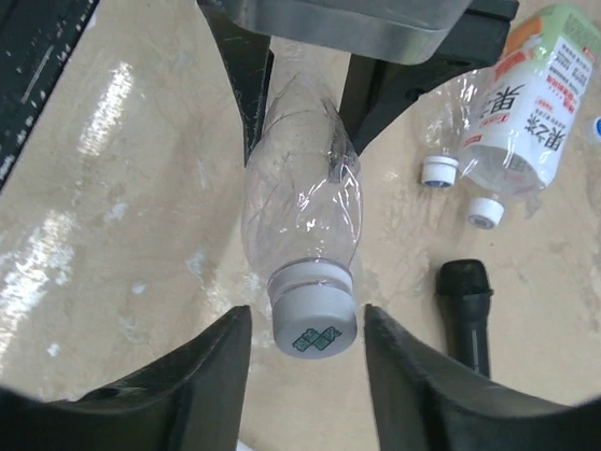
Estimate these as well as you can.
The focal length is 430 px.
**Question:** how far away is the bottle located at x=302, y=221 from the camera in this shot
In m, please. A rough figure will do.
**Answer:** 0.16

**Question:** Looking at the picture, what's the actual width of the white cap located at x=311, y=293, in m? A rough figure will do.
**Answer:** 0.03

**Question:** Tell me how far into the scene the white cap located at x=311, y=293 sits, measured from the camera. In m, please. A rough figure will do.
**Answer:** 0.14

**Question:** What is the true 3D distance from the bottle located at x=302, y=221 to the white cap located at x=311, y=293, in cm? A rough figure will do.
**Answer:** 3

